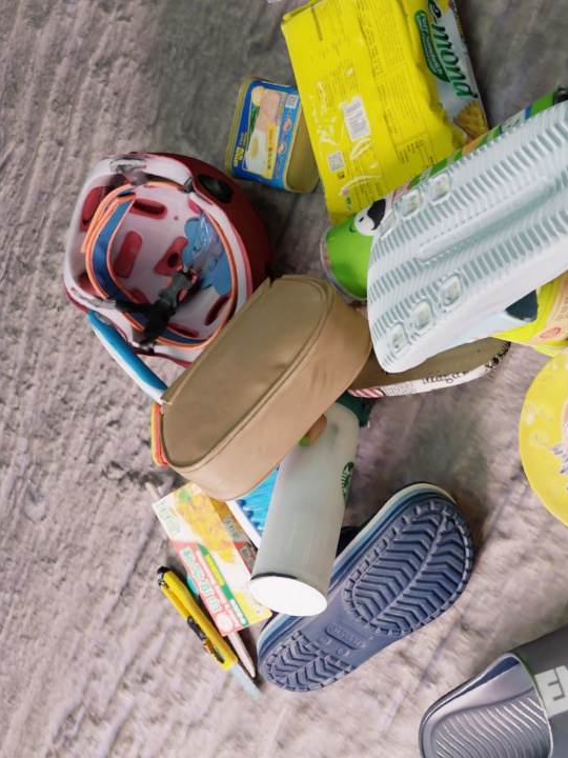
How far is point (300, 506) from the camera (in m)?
0.816
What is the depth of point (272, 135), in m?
0.923
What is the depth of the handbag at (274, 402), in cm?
83.8
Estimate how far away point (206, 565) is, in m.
0.966
